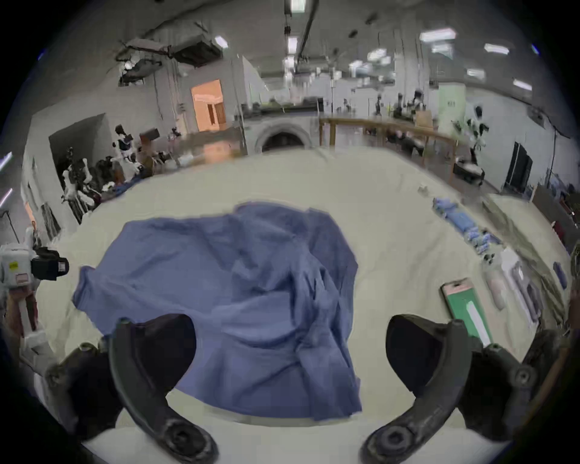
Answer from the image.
**Question:** depth from camera for the spot at pixel (414, 160)
a) 979.5 centimetres
b) 516.7 centimetres
c) 272.5 centimetres
d) 1857.0 centimetres
**Answer:** c

**Question:** Going by depth from the camera, is the spot at pixel (202, 301) the nearer one relative to the spot at pixel (368, 339)?
a) Yes
b) No
**Answer:** b

**Question:** Tell me how much more distant the spot at pixel (286, 172) is than the spot at pixel (428, 280).
a) 37.6 centimetres
b) 3.7 centimetres
c) 8.1 centimetres
d) 17.4 centimetres
**Answer:** a

**Question:** Give me the range from the camera to the spot at pixel (164, 135).
a) 421.5 centimetres
b) 621.6 centimetres
c) 285.9 centimetres
d) 193.9 centimetres
**Answer:** a

**Question:** Distance from the spot at pixel (414, 160) to the spot at pixel (164, 135)?
a) 241.2 centimetres
b) 722.9 centimetres
c) 1251.3 centimetres
d) 417.6 centimetres
**Answer:** b

**Question:** What's the distance from my viewpoint to the spot at pixel (310, 178)?
a) 25.1 centimetres
b) 52.5 centimetres
**Answer:** b

